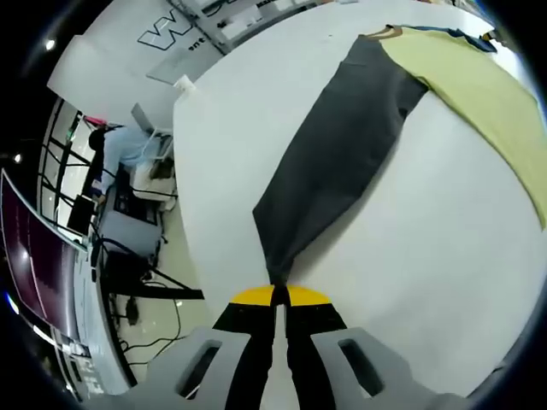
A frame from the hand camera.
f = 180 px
Q: Depth reading at pixel (396, 274) (millimetres)? Answer in JSON.
A: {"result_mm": 112}
Q: Depth reading at pixel (348, 90) (millimetres)? Answer in JSON.
A: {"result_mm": 171}
Q: Depth reading at pixel (137, 229) (millimetres)? Answer in JSON.
A: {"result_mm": 1438}
Q: Depth reading at pixel (402, 253) (millimetres)? Answer in JSON.
A: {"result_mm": 115}
